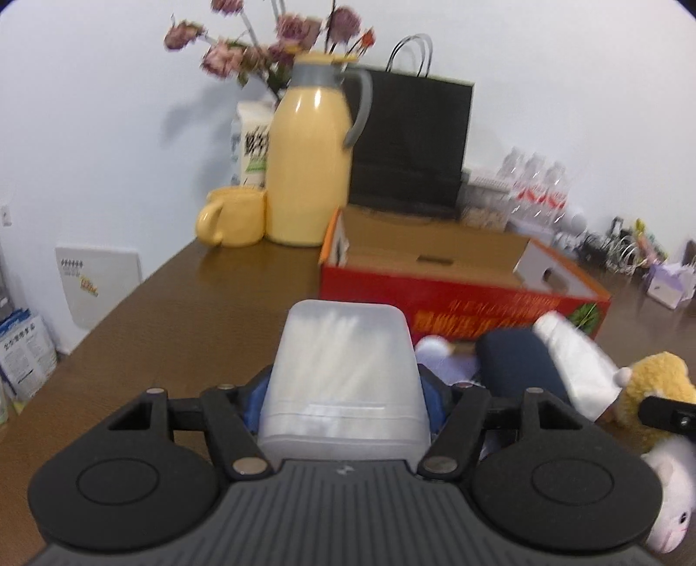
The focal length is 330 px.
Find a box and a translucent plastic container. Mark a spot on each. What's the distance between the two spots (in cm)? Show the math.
Box: at (461, 301), depth ≈ 28.3 cm
Translucent plastic container: at (344, 370), depth ≈ 11.6 cm
Difference in the image plane ≈ 10.8 cm
Depth difference = 28.3 − 11.6 = 16.7 cm
Total distance = √(difference in the image plane² + depth difference²) = √(10.8² + 16.7²) = 19.9 cm
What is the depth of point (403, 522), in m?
0.043
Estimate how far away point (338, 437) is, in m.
0.093
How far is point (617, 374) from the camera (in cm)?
22.2
